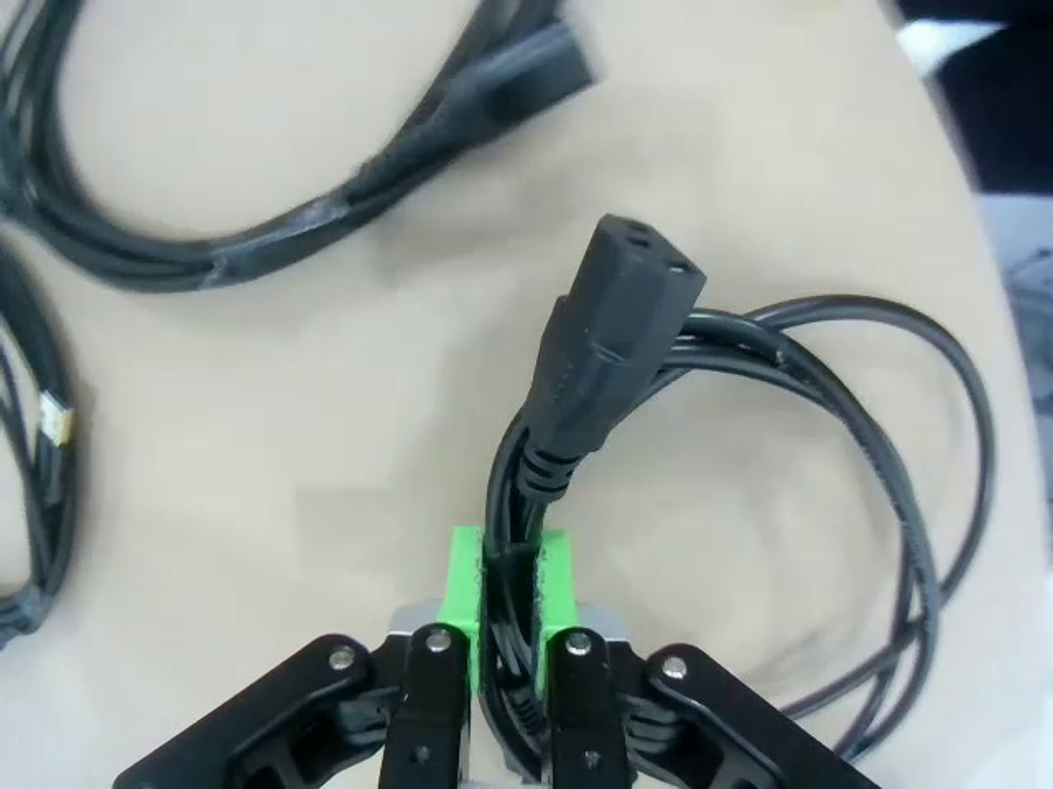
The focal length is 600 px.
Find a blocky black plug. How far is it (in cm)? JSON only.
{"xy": [612, 329], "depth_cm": 9.6}
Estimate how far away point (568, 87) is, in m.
0.114
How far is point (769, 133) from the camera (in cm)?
13.8
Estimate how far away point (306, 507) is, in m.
0.161
